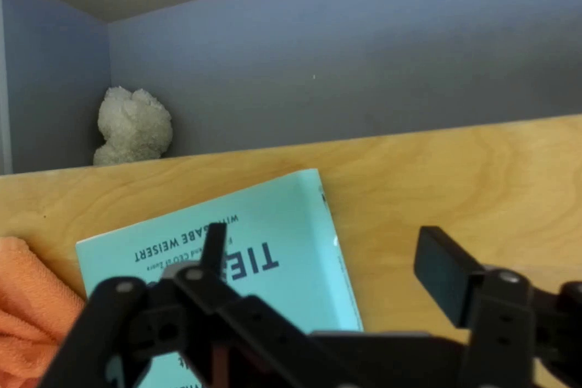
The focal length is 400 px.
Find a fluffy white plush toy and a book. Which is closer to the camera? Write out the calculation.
Fluffy white plush toy: at (134, 125), depth ~ 46.5 cm
Book: at (283, 265), depth ~ 20.2 cm
Depths: 20.2 < 46.5
Closer to the camera: book
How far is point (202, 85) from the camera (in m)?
0.507
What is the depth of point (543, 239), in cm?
18.0
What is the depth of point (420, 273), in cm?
15.8
